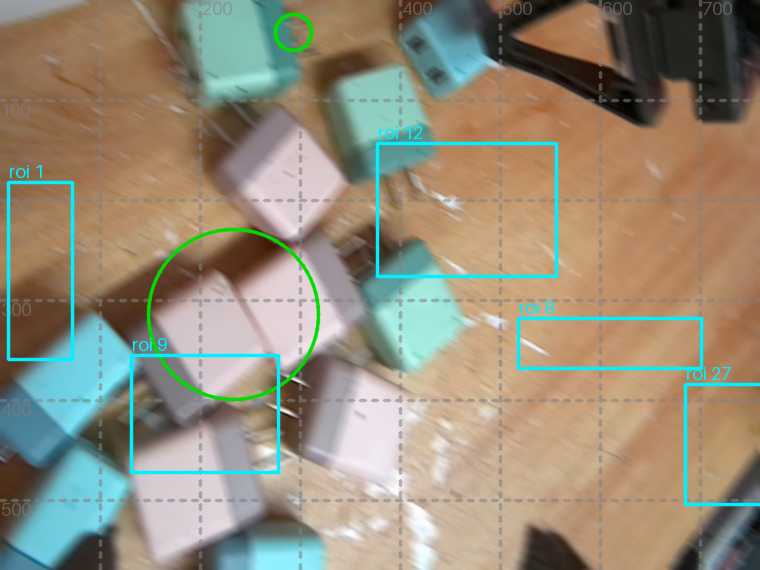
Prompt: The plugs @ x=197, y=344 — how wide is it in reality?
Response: 4.5 cm

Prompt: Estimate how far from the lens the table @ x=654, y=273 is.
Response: 37.5 cm

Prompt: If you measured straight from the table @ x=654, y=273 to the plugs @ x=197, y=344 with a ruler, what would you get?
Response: 29.3 cm

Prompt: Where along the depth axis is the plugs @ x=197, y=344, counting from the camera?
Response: 23.5 cm

